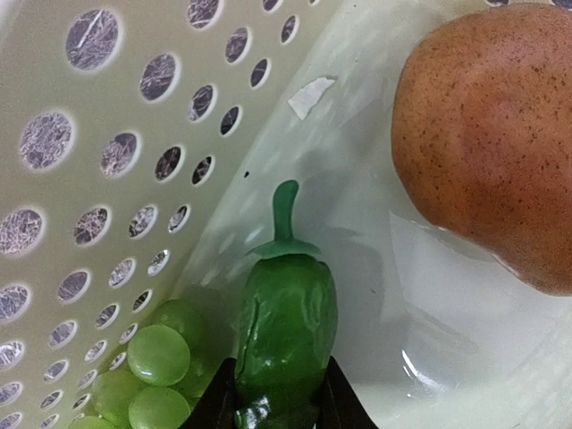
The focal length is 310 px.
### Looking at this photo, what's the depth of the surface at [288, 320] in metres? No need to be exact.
0.07 m.

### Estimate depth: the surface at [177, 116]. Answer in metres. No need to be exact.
0.06 m.

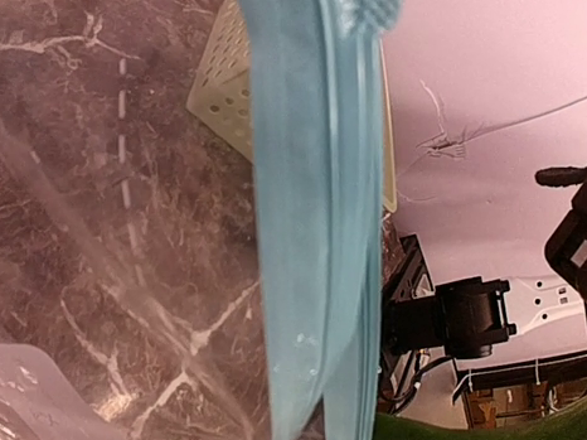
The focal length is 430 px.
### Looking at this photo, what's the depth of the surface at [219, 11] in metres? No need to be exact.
0.39 m.

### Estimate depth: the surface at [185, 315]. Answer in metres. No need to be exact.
0.27 m.

